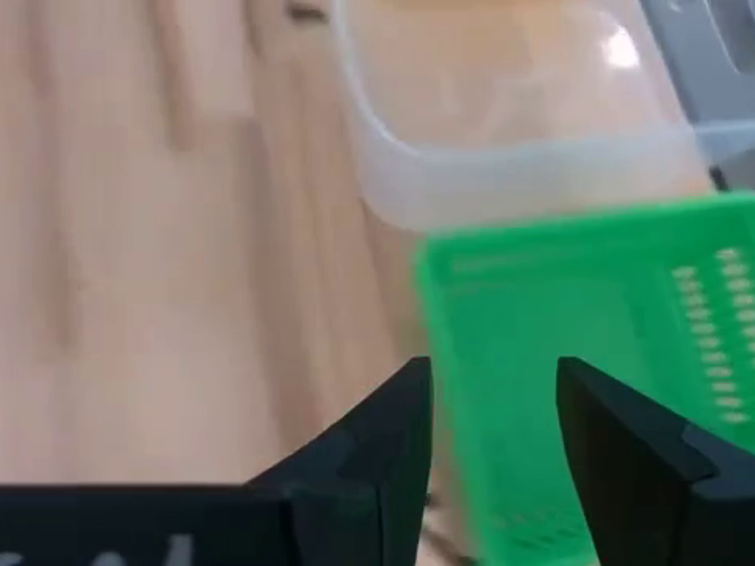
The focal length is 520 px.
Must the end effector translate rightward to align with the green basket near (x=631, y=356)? yes
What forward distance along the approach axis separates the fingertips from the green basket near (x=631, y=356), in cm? approx. 12.0 centimeters
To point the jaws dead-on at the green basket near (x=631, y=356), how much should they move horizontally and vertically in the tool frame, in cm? right by 7.4 centimeters, down by 6.0 centimeters
